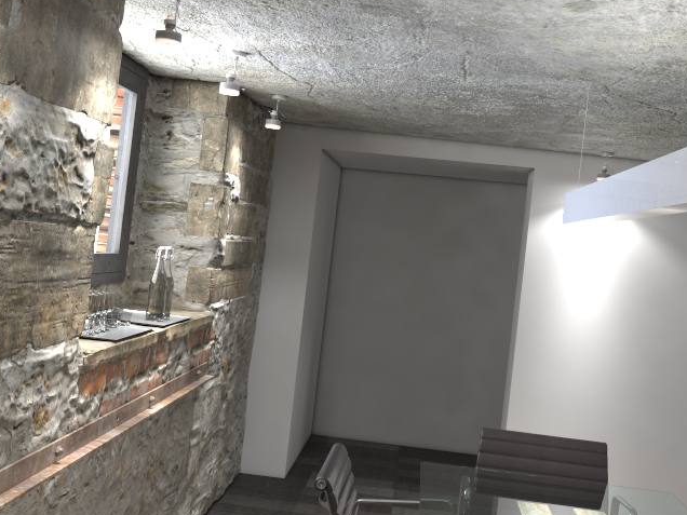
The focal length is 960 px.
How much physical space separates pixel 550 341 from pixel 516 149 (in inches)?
46.1

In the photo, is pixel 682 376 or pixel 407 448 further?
pixel 407 448

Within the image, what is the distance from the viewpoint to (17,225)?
2.31 meters

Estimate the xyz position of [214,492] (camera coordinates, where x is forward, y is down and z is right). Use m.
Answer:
(5.11, 1.24, -0.68)

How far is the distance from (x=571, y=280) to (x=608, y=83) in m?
2.44

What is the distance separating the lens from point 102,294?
3245 mm

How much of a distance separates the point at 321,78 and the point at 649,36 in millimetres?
1680

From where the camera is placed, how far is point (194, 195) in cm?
452

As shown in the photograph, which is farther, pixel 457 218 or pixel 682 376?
pixel 457 218

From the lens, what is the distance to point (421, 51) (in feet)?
10.6

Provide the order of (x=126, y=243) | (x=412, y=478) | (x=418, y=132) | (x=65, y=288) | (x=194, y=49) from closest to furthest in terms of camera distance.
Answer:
1. (x=65, y=288)
2. (x=194, y=49)
3. (x=126, y=243)
4. (x=418, y=132)
5. (x=412, y=478)

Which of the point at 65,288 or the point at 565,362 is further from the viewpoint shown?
the point at 565,362

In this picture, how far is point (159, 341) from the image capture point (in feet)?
12.0

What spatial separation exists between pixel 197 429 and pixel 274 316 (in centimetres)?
147

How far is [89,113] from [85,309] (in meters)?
0.58

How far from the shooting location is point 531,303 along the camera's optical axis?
5723 mm

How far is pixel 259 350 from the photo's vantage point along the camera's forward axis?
19.2 feet

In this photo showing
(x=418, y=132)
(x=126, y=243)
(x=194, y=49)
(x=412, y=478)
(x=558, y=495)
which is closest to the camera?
(x=558, y=495)

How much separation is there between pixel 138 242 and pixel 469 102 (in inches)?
65.5

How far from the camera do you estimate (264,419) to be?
587 cm

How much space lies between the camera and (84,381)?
289 centimetres

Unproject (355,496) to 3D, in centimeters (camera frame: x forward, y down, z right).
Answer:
(303, 75, 4)

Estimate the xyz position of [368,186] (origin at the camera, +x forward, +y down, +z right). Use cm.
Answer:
(717, -54, 19)
